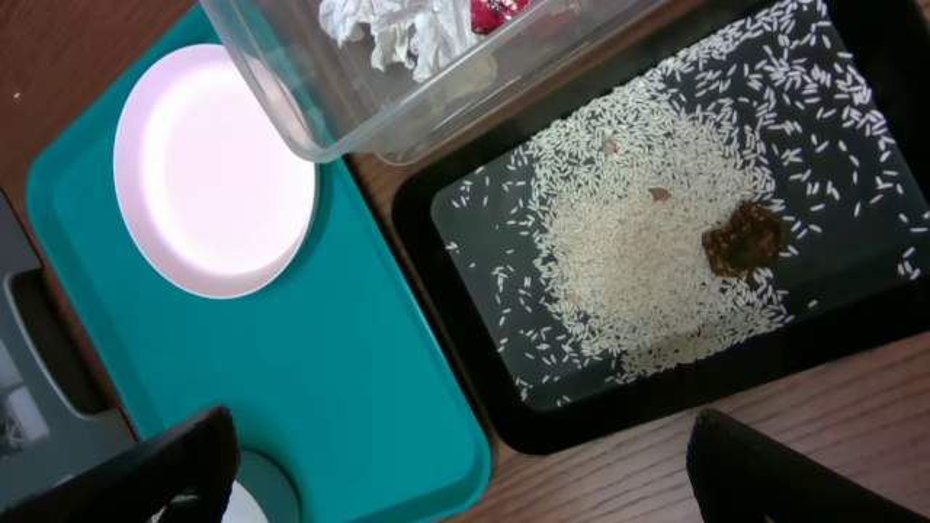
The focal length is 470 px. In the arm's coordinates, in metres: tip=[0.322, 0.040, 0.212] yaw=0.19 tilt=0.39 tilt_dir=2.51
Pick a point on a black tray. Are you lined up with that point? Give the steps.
Black tray: pixel (887, 317)
Where the gripper would land: (554, 268)
Error right in the image ≈ 0.177 m
Error up in the image ≈ -0.016 m
Image right, in the arm's axes = (cos(yaw), sin(yaw)) = (cos(0.19), sin(0.19)) = (0.982, 0.189)
Image up, in the arm's axes = (-sin(yaw), cos(yaw)) = (-0.189, 0.982)
Move = error right × image right + error up × image up = 0.177 × (0.982, 0.189) + (-0.016) × (-0.189, 0.982) = (0.177, 0.018) m
New position = tip + move = (0.322, 0.040) + (0.177, 0.018) = (0.499, 0.058) m
Distance to move = √(0.177² + 0.018²) = 0.178 m
Lined up (within 0.02 m)? 0.178 ≥ 0.02, so no
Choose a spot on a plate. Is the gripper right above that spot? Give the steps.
Plate: pixel (214, 182)
Where the gripper would land: (554, 268)
Error right in the image ≈ -0.265 m
Error up in the image ≈ 0.054 m
Image right, in the arm's axes = (cos(yaw), sin(yaw)) = (cos(0.19), sin(0.19)) = (0.982, 0.189)
Image up, in the arm's axes = (-sin(yaw), cos(yaw)) = (-0.189, 0.982)
Move = error right × image right + error up × image up = -0.265 × (0.982, 0.189) + 0.054 × (-0.189, 0.982) = (-0.270, 0.003) m
New position = tip + move = (0.322, 0.040) + (-0.270, 0.003) = (0.052, 0.043) m
Distance to move = √((-0.270)² + 0.003²) = 0.270 m
Lined up (within 0.02 m)? 0.270 ≥ 0.02, so no
